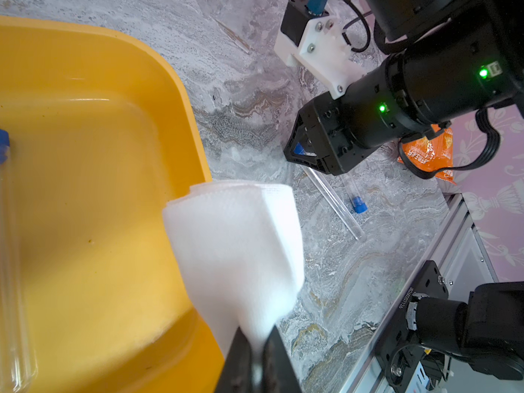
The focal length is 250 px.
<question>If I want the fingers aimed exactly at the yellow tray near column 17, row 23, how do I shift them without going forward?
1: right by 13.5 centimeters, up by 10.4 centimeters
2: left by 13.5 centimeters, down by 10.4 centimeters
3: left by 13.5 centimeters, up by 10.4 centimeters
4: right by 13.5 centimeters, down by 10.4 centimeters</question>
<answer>3</answer>
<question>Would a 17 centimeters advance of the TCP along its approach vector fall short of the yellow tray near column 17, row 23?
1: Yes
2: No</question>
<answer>2</answer>
